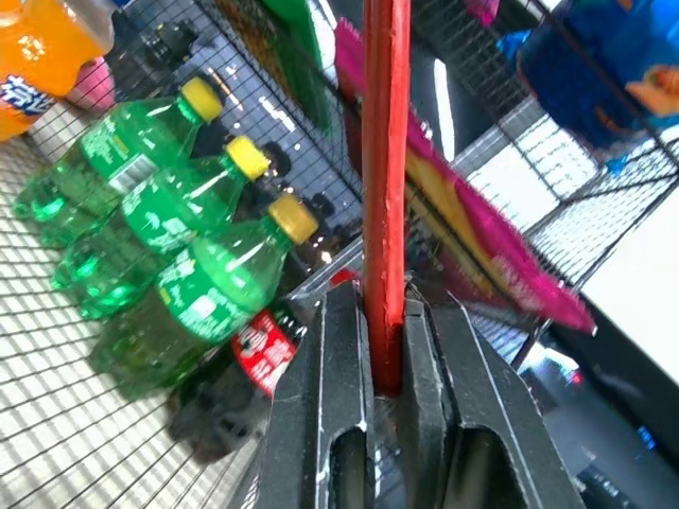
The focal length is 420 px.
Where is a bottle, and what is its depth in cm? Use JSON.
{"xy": [220, 281], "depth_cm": 23.7}
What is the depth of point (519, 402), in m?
0.062
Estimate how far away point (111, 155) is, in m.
0.269
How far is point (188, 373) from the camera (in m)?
0.267
